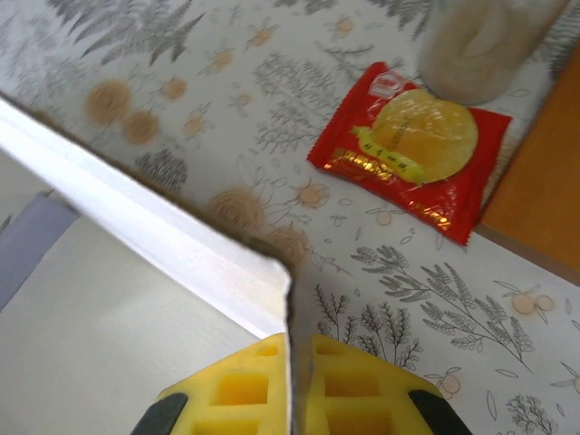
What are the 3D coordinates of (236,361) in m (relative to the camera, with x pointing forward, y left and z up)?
(0.075, 0.012, -0.031)

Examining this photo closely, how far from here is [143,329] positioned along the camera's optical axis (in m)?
0.223

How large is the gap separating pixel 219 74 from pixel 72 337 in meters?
0.211

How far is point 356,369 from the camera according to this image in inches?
2.78

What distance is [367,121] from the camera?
0.223 metres

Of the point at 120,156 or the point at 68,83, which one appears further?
the point at 68,83

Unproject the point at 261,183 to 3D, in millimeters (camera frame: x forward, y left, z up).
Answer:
(239, 21, 23)

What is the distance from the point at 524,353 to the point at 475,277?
0.150 feet

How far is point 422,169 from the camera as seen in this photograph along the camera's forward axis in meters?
0.206

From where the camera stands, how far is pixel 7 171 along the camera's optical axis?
277 mm

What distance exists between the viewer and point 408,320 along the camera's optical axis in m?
0.203

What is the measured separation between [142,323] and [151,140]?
0.430 feet

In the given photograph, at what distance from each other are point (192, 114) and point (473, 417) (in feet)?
0.857

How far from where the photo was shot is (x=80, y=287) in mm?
237

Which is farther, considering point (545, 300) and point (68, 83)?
point (68, 83)

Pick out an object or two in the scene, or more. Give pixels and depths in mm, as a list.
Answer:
- red snack packet [418,150]: 210 mm

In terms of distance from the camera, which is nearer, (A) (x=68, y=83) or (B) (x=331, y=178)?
(B) (x=331, y=178)

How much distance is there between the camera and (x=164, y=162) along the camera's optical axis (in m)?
0.256
